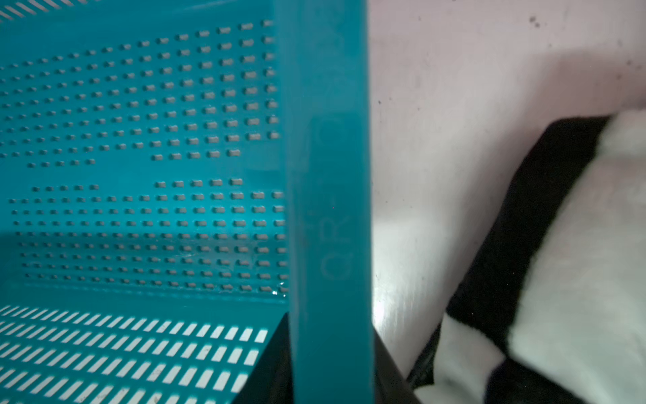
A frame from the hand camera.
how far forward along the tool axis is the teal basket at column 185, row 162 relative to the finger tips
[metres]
0.073 meters
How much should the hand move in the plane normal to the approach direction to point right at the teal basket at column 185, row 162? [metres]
left: 0.085 meters; up: 0.044 meters
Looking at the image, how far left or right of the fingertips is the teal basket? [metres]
left: 0.085 meters
